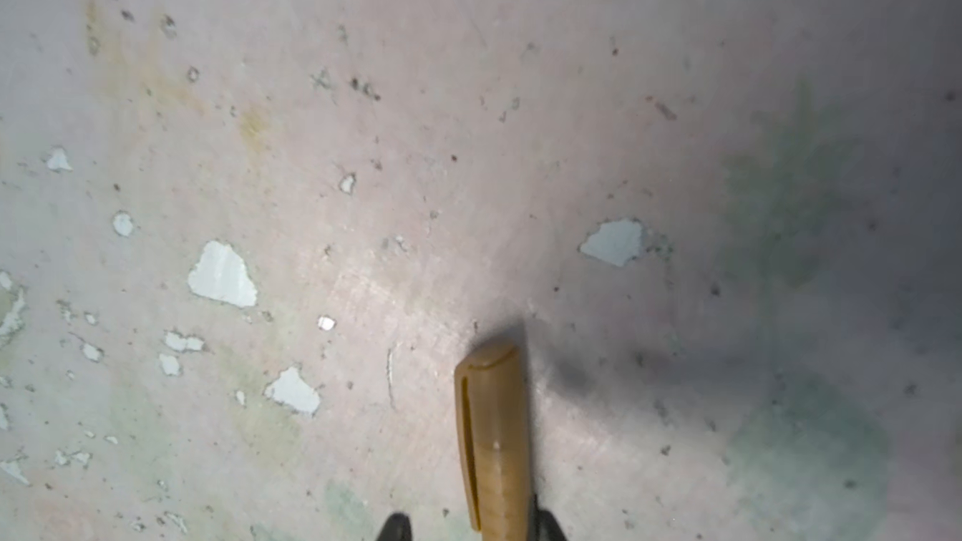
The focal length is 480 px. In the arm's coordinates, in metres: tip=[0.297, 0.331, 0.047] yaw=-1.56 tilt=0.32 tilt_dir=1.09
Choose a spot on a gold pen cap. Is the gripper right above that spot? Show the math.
Gold pen cap: pixel (493, 444)
Going straight down, the gripper lands at: (482, 469)
Gap right in the picture ≈ 0.002 m
Gap up in the picture ≈ 0.007 m
Picture right, in the arm's axes = (cos(yaw), sin(yaw)) = (cos(-1.56), sin(-1.56)) = (0.011, -1.000)
Picture up, in the arm's axes = (-sin(yaw), cos(yaw)) = (1.000, 0.011)
Move = gap right * picture right + gap up * picture up = 0.002 * (0.011, -1.000) + 0.007 * (1.000, 0.011) = (0.007, -0.002) m
Goal = tip + move = (0.297, 0.331) + (0.007, -0.002) = (0.304, 0.329) m
Length of the move = sqrt(0.007^2 + (-0.002)^2) = 0.007 m
Lined up (within 0.02 m)? 0.007 < 0.02, so yes
